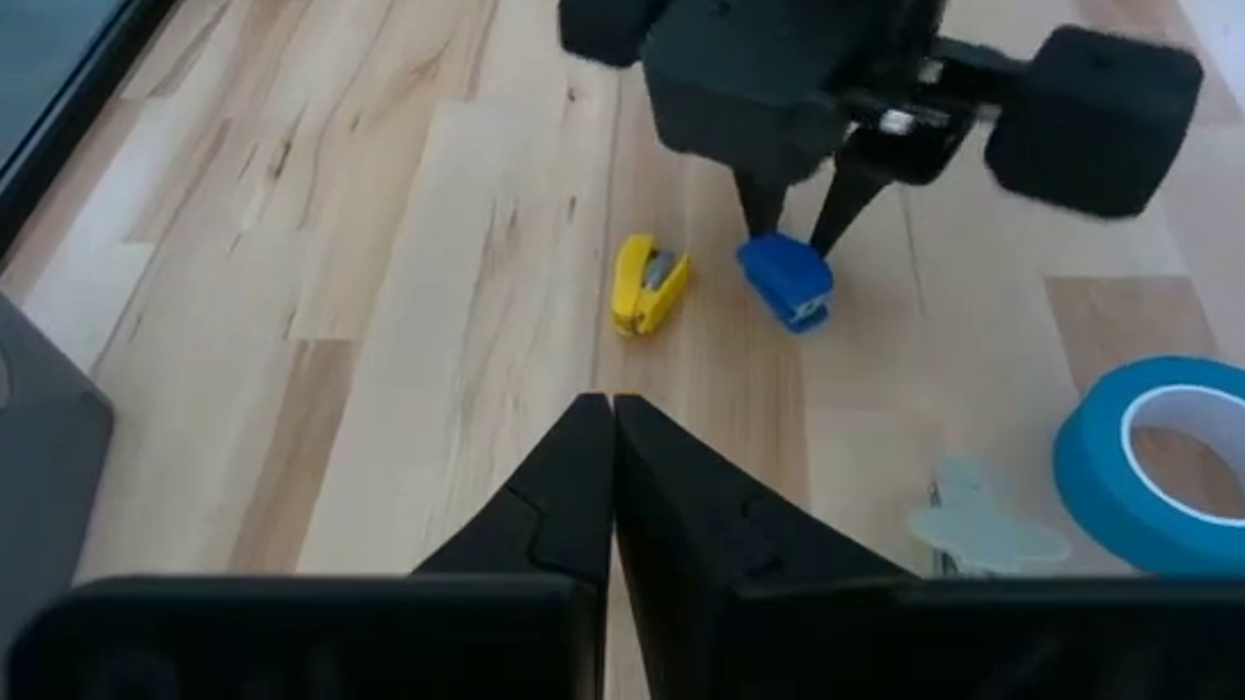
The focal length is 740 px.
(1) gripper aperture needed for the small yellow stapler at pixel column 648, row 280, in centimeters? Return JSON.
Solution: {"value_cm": 2.5}
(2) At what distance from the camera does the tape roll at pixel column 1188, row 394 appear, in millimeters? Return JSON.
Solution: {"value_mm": 218}
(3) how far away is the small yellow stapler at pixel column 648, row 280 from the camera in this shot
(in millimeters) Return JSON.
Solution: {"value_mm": 289}
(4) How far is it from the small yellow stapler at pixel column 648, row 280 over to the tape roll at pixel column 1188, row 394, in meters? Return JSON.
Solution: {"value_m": 0.171}
